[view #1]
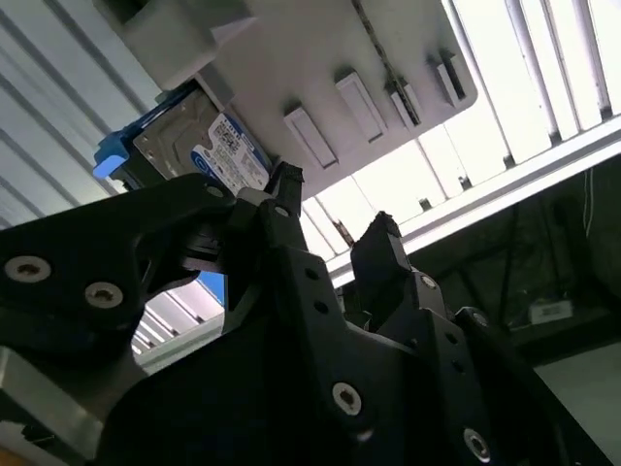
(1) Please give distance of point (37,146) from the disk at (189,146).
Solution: Approximately 21.1 centimeters.
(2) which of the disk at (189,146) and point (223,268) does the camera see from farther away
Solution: The disk at (189,146).
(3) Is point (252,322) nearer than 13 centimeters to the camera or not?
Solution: Yes.
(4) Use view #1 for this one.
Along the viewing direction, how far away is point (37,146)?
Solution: Approximately 33.3 centimeters.
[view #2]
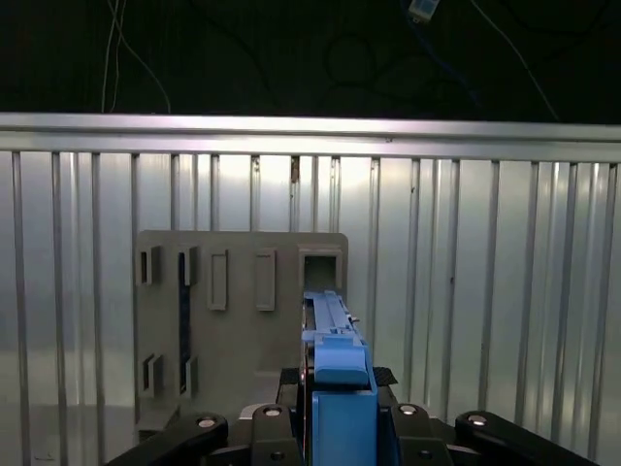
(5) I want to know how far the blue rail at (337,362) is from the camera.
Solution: Approximately 12.7 centimeters.
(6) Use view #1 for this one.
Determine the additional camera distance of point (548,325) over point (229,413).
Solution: Approximately 146.0 centimeters.
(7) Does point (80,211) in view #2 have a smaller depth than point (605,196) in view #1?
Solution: Yes.
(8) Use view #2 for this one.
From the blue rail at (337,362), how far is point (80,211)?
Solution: Approximately 35.7 centimeters.
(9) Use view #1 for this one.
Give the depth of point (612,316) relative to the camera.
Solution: Approximately 148.5 centimeters.
